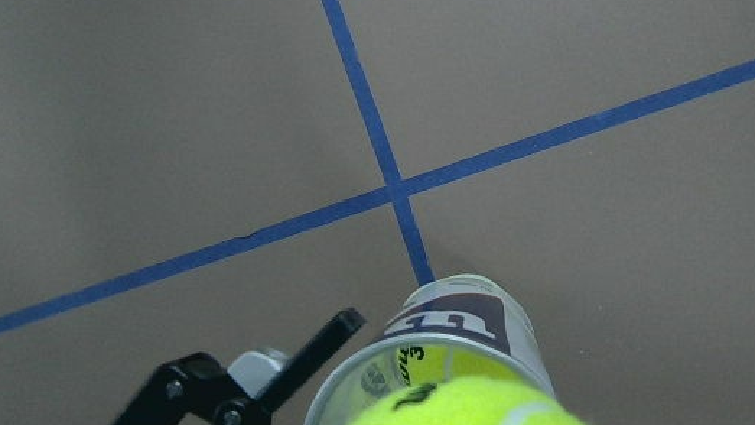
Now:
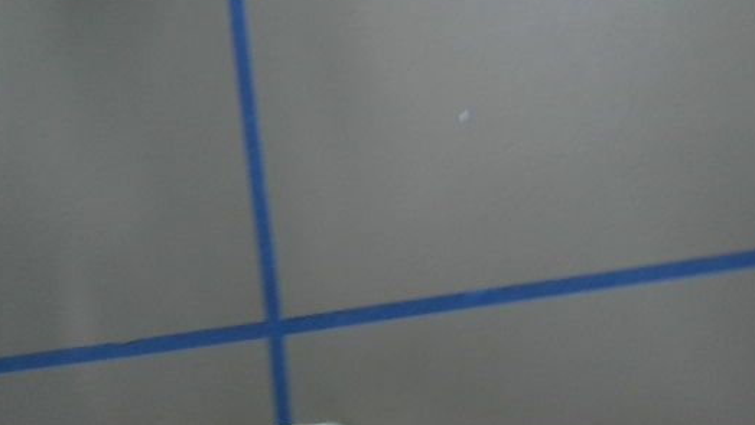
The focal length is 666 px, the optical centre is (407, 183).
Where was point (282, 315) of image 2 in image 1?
[403, 177]
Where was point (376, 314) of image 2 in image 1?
[498, 157]
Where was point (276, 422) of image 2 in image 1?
[418, 281]
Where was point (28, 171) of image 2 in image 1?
[120, 85]
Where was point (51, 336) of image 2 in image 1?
[175, 242]
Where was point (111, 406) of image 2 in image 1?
[249, 299]
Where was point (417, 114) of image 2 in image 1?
out of view
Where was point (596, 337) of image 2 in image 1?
[732, 135]
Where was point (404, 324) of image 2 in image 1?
[530, 161]
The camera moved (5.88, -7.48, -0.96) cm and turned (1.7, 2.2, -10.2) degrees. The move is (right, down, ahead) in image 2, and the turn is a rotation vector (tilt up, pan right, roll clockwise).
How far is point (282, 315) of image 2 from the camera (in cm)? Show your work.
Match in image 1: (403, 177)
Lens distortion: small
With the camera's turn undone = (403, 177) rotated by (-1.7, -2.2, 10.2) degrees = (377, 194)
Parallax in y = 194 - 315 = -121 px
Pixels from centre = 194 - 183 = 11 px
Depth = (focal length * move down - pixels from centre * move ahead) / parallax = (666 * (-7.48) - 11 * (-0.96)) / (-121) = (-4981.68 - (-10.56)) / (-121) = -4971.12 / (-121) = 41.1 cm
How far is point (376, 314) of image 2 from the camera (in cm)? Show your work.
Match in image 1: (498, 157)
Lens distortion: small
With the camera's turn undone = (498, 157) rotated by (-1.7, -2.2, 10.2) degrees = (474, 191)
Parallax in y = 191 - 314 = -123 px
Pixels from centre = 191 - 183 = 8 px
Depth = (focal length * move down - pixels from centre * move ahead) / parallax = (666 * (-7.48) - 8 * (-0.96)) / (-123) = (-4981.68 - (-7.68)) / (-123) = -4974 / (-123) = 40.4 cm
